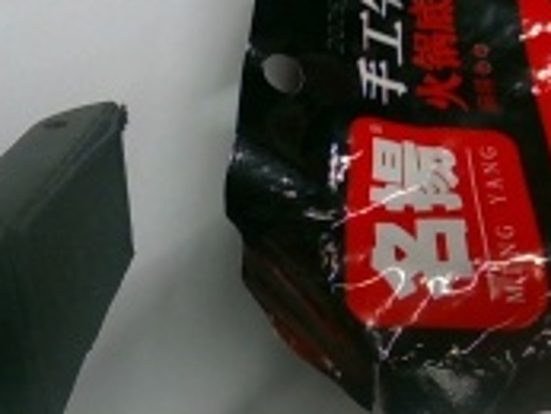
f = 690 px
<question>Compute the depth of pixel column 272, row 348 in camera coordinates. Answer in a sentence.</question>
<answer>The camera sees pixel column 272, row 348 at a depth of 117 mm.</answer>
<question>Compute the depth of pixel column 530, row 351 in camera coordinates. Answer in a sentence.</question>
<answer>The camera sees pixel column 530, row 351 at a depth of 110 mm.</answer>
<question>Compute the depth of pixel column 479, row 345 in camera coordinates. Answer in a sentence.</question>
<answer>The camera sees pixel column 479, row 345 at a depth of 108 mm.</answer>
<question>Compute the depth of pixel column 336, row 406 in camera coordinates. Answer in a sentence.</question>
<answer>The camera sees pixel column 336, row 406 at a depth of 115 mm.</answer>
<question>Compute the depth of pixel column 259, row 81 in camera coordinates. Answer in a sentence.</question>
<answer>The camera sees pixel column 259, row 81 at a depth of 123 mm.</answer>
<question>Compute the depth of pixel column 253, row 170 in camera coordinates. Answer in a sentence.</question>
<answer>The camera sees pixel column 253, row 170 at a depth of 113 mm.</answer>
